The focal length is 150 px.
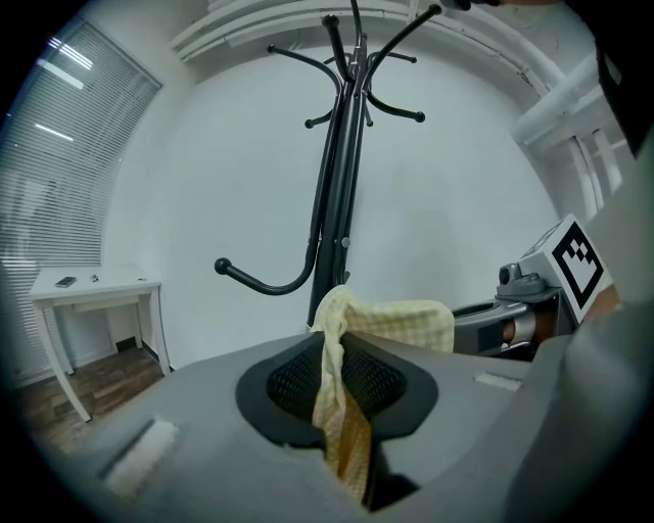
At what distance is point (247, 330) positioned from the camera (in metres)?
0.60

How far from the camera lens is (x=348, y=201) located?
0.573 feet

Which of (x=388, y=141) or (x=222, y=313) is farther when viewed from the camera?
(x=222, y=313)

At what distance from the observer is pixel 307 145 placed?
1.897 ft

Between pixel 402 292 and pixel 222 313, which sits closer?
pixel 402 292

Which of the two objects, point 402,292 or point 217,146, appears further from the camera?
point 217,146

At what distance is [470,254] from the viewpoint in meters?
0.50

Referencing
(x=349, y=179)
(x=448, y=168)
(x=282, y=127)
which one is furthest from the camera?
(x=282, y=127)

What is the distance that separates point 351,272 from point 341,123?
0.46m

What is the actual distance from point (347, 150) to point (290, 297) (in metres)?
0.53

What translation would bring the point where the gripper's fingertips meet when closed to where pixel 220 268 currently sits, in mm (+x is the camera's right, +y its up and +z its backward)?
(-140, 41, -54)

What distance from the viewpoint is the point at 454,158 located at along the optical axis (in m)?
0.51

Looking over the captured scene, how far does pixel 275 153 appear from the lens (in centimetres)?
59.4

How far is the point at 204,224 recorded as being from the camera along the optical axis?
635mm

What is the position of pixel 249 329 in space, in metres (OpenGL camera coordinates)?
(-0.354, -0.320, -0.604)

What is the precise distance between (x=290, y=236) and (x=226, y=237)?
1.043 feet

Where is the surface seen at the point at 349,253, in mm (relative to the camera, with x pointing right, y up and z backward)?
(75, 14, -559)

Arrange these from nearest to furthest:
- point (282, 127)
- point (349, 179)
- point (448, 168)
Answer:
1. point (349, 179)
2. point (448, 168)
3. point (282, 127)

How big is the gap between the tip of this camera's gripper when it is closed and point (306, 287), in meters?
0.48

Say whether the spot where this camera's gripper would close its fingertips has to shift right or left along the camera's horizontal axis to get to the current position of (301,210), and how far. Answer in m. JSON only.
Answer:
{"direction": "left", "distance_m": 0.115}

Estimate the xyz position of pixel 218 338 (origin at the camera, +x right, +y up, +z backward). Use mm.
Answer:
(-564, -411, -628)

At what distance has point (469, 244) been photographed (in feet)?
1.65

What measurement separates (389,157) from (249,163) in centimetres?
62.2

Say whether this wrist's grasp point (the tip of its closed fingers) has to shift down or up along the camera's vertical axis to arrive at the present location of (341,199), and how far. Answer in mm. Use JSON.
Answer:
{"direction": "up", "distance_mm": 121}

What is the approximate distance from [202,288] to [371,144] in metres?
1.03

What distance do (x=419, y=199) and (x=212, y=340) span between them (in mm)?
1171

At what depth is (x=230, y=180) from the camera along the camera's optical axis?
620 millimetres
